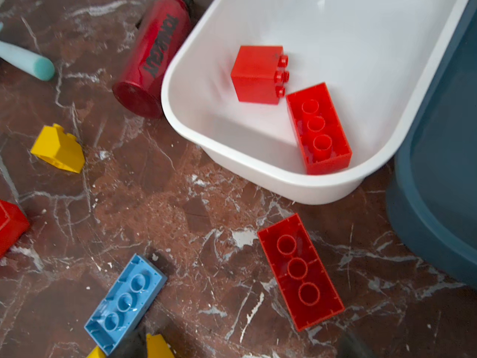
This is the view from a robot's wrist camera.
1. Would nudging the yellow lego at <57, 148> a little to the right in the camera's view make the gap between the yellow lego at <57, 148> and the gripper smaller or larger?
Smaller.
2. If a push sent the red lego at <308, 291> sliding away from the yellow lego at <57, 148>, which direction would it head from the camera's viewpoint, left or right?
Right.
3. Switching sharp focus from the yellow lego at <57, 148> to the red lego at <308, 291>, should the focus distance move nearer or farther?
Nearer.
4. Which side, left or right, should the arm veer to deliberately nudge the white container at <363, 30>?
Right.
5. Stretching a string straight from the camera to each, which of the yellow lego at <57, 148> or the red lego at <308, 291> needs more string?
The yellow lego.
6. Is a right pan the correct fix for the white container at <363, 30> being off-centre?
Yes.
